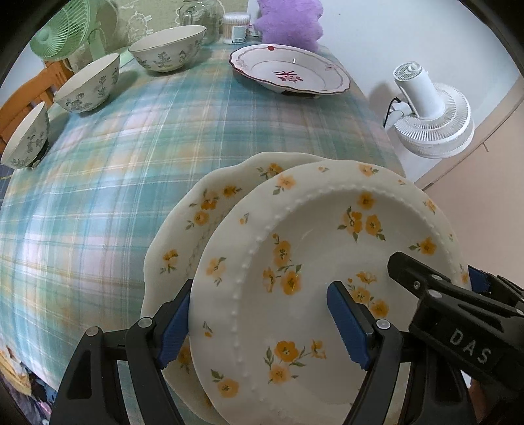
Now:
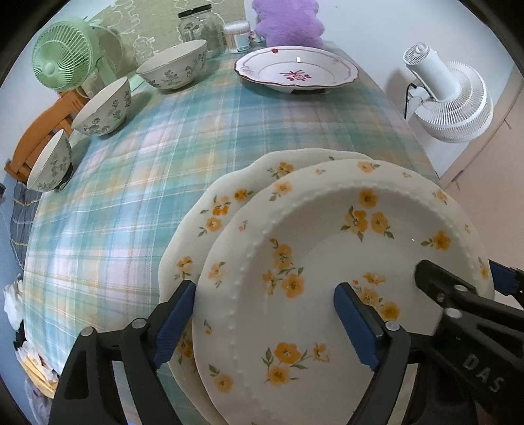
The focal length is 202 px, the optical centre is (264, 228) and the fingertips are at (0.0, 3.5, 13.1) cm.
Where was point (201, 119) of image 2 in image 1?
[189, 107]
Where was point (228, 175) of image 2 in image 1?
[218, 170]
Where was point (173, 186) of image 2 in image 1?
[155, 174]
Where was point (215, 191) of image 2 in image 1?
[205, 184]
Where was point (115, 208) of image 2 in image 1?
[91, 192]
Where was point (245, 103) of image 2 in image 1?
[234, 97]
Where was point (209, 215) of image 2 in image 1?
[197, 209]
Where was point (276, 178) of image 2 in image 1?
[265, 177]
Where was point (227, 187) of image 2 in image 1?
[216, 182]
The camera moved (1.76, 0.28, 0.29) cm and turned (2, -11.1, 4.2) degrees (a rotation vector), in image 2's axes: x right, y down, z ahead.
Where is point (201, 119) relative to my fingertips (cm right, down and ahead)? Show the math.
In image 1: (189, 107)
Lens distortion: too large to triangulate
Estimated depth ~ 21.9 cm
Right of the camera ~ -7.9 cm
Down from the camera ~ -13.8 cm
From the fingertips = (right, down, depth) - fingertips = (-7.9, -13.8, 21.9) - (0.0, 3.5, 13.1) = (-7.9, -17.3, 8.8) cm
Is that point where the fingertips would close? no
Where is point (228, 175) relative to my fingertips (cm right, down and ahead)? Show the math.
In image 1: (218, 170)
Lens distortion: small
Without the rotation = (218, 170) rotated by (-2, 11.1, -4.2) degrees = (254, 181)
Shift in x = 254 - 228 = 26 px
Pixels from centre = 254 - 264 = -10 px
Depth = (focal length * move right - pixels from centre * move ahead) / shift = (202 * 1.76 - (-10) * 0.29) / 26 = (355.52 - (-2.9)) / 26 = 358.42 / 26 = 13.8 cm
Right of the camera = (x - centre x) * depth / focal length = (228 - 264) * 13.8 / 202 = -2.5 cm
Down from the camera = (y - centre y) * depth / focal length = (175 - 228) * 13.8 / 202 = -3.6 cm
From the fingertips = (right, down, depth) - fingertips = (-2.5, -3.6, 13.8) - (0.0, 3.5, 13.1) = (-2.5, -7.1, 0.7) cm
Is that point where the fingertips would close? no
